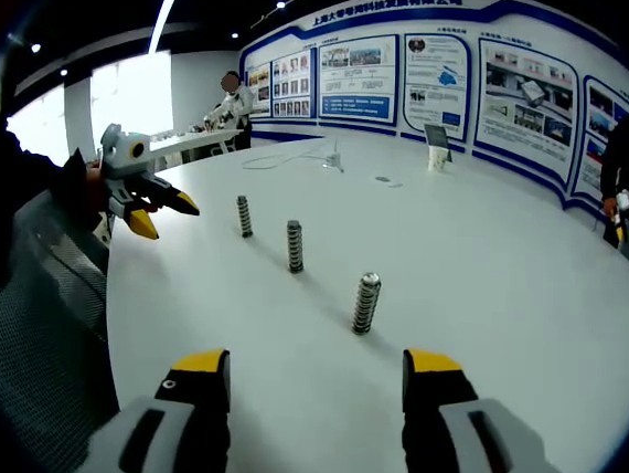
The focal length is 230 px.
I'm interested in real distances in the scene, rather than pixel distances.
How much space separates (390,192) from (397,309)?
32.7cm

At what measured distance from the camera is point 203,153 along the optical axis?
8.034ft

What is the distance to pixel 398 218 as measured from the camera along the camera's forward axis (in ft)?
1.212

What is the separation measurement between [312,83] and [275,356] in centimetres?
333.8

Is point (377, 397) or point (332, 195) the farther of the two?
point (332, 195)

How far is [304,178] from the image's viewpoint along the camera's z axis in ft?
1.808

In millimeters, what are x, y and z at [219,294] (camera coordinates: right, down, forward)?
(-99, 59, 221)

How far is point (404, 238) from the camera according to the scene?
315 mm

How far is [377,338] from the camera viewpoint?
17.7 centimetres

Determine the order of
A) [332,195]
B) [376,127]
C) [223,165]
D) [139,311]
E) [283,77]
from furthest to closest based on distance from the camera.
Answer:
[283,77]
[376,127]
[223,165]
[332,195]
[139,311]

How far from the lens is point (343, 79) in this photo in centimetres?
230.7

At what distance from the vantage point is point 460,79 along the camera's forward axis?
4.501ft

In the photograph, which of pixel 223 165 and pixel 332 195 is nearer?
pixel 332 195

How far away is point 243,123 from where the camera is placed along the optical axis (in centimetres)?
243.2

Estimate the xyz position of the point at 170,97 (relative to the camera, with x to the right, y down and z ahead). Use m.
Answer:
(-2.693, -2.614, 3.163)

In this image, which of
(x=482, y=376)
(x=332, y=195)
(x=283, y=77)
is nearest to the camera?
(x=482, y=376)

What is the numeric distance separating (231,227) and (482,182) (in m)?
0.793

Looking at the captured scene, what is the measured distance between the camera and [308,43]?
240.2 centimetres

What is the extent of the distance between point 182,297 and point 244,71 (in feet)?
16.890

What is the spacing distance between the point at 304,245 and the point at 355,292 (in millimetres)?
101

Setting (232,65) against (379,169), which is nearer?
(379,169)

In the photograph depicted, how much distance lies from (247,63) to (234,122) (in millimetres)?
2481

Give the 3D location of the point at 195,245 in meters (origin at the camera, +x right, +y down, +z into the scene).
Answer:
(-0.167, 0.012, 0.298)
